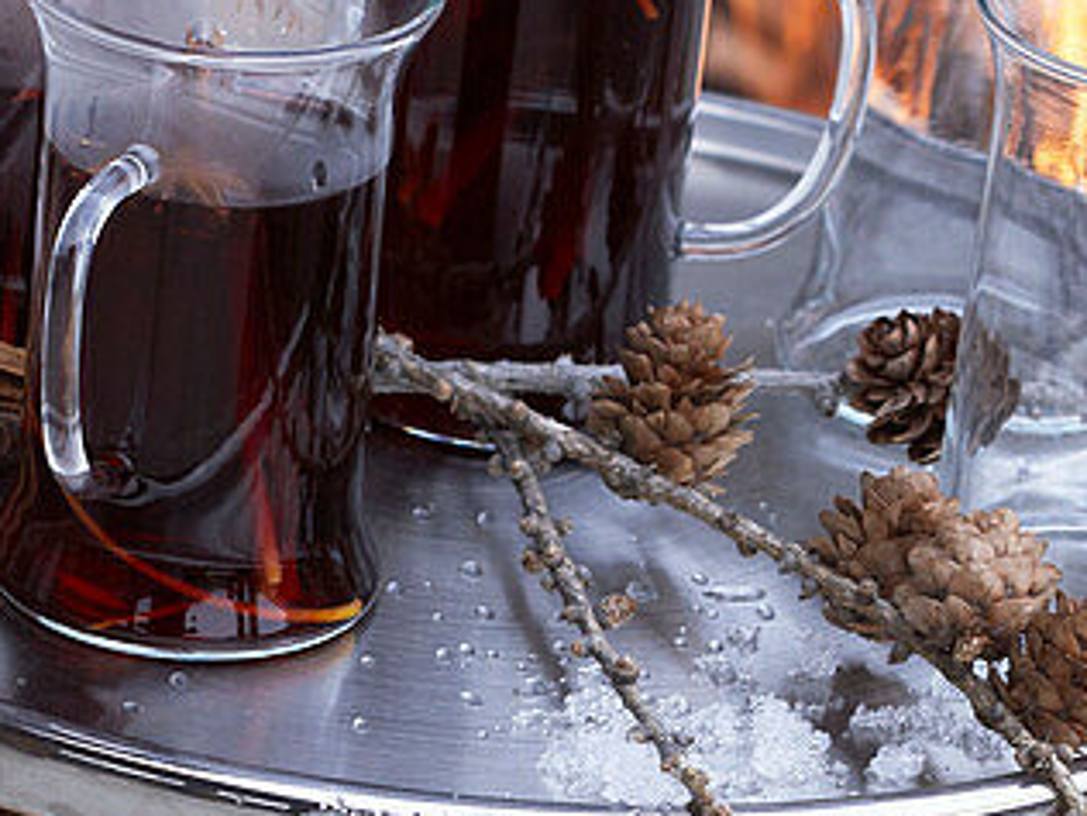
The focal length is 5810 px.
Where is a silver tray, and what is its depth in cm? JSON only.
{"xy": [435, 645], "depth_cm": 101.8}
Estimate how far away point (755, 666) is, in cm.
102.1
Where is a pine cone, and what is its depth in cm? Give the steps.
Location: (937, 562)
Endpoints: (823, 521), (1040, 607)
Span in the image = √((1040 - 823)² + (607 - 521)²) = 233 px
Physical span ≈ 4.0 cm
Depth = focal length · physical span / span in the image = 5810 · 4.0 / 233 = 99.7 cm
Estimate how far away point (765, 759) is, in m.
0.99
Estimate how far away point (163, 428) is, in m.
0.99
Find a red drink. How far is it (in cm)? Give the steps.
Location: (211, 408)
Endpoints: (163, 649), (290, 108)
Span in the image = √((290 - 163)² + (649 - 108)²) = 556 px
Physical span ≈ 9.5 cm
Depth = focal length · physical span / span in the image = 5810 · 9.5 / 556 = 99.3 cm
